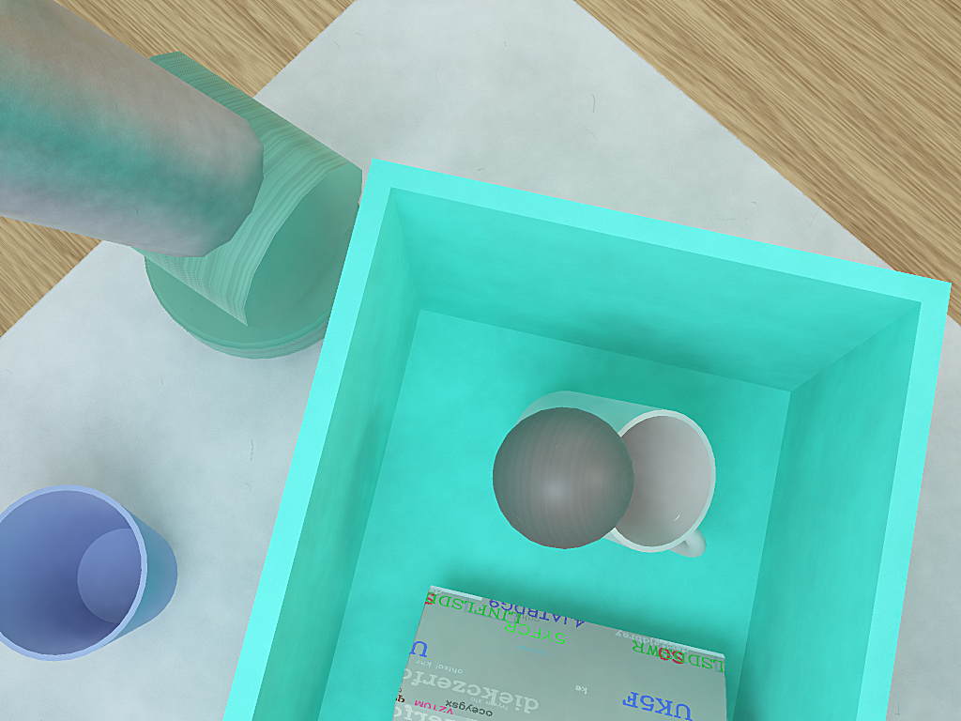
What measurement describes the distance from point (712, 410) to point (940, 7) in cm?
106.0

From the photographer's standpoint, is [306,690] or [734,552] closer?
[306,690]

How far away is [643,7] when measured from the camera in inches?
59.40

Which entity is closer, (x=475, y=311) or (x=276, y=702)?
(x=276, y=702)

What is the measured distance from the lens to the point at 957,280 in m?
1.43

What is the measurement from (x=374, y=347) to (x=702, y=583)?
261 millimetres

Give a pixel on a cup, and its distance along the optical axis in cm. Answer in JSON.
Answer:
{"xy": [78, 573], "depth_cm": 68.1}

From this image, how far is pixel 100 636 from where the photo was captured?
0.63m

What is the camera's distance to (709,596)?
0.68m

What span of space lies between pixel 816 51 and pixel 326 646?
3.820ft

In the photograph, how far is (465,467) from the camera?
0.69 metres

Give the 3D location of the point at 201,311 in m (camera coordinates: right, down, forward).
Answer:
(-0.169, -0.030, 0.682)

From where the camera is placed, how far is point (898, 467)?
1.557ft

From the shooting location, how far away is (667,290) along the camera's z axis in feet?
1.83

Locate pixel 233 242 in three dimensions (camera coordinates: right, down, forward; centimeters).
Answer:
(-12.2, -5.8, 55.7)

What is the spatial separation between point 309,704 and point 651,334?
279mm

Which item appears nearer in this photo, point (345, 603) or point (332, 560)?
point (332, 560)

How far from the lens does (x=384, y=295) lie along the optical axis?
55.3 cm
